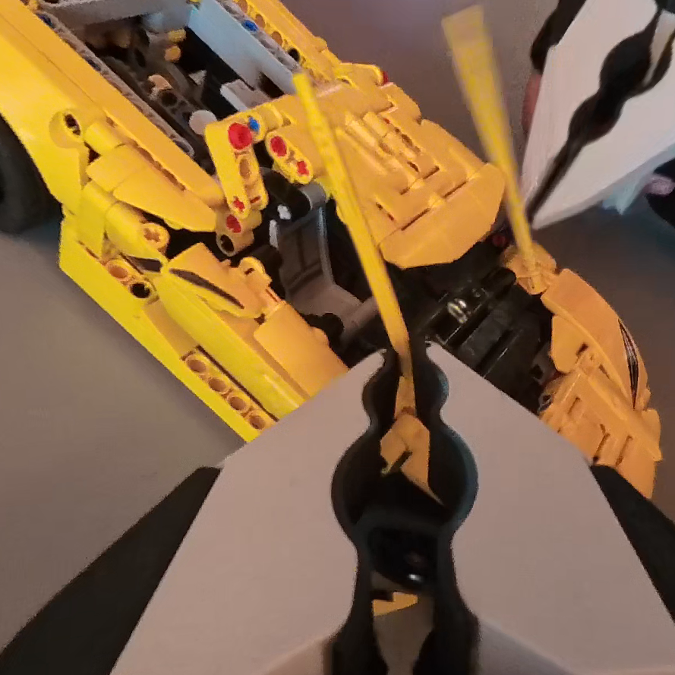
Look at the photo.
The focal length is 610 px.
**Please tell me whether the spot at pixel (497, 342) or the spot at pixel (141, 527) is farther from the camera.**
The spot at pixel (497, 342)

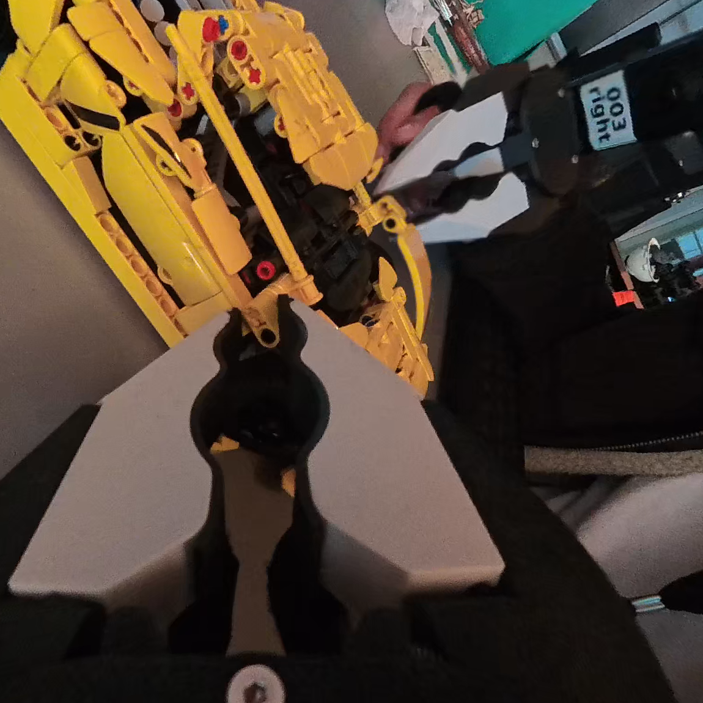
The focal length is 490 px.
**Please tell me whether the spot at pixel (250, 482) or the thin yellow plastic rod @ (255, 213) is farther from the camera.**
The spot at pixel (250, 482)

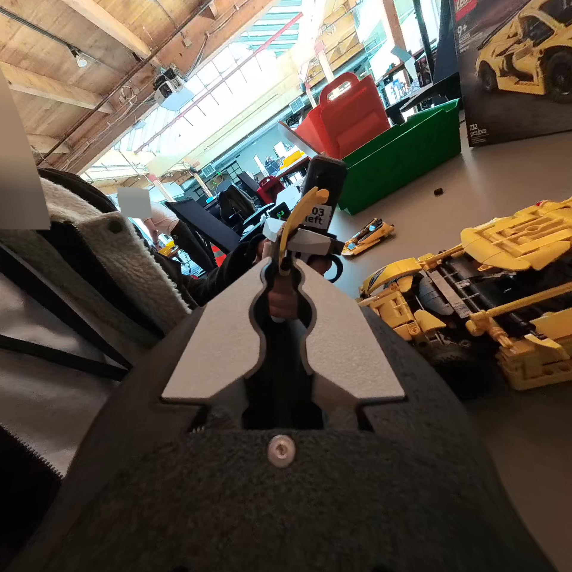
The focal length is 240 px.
**Please tell me whether the green bin @ (402, 161) or the red bin @ (349, 117) is farther from the camera.**
The red bin

